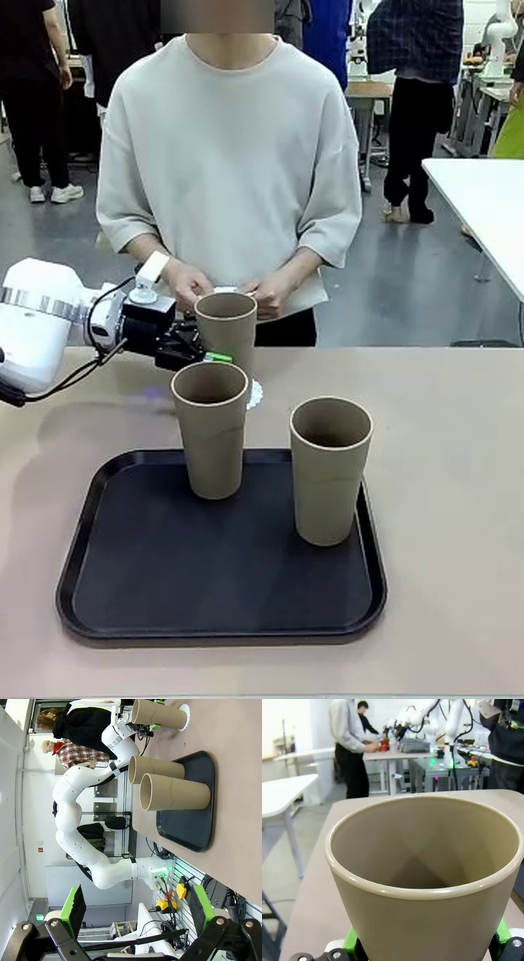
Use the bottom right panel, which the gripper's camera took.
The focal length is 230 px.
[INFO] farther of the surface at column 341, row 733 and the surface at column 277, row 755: surface at column 277, row 755
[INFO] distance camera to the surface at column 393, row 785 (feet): 6.4
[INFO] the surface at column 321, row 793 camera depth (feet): 12.0
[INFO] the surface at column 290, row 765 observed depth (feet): 11.0
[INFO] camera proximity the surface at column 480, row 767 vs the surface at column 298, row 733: surface at column 480, row 767
